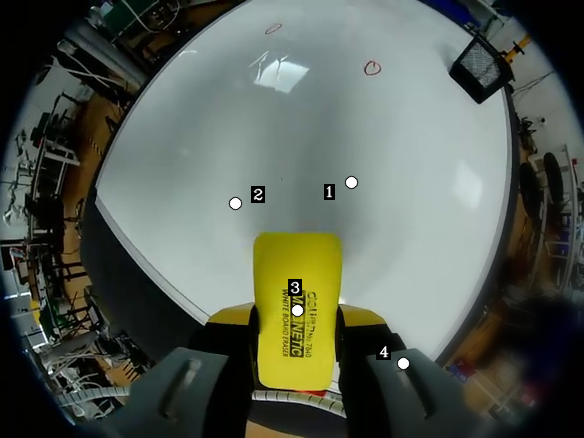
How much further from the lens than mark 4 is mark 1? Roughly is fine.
5 inches.
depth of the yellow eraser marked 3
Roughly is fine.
4 inches.
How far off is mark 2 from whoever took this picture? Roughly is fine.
7 inches.
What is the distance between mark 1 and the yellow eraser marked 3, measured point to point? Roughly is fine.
5 inches.
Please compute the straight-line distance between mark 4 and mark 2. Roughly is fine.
7 inches.
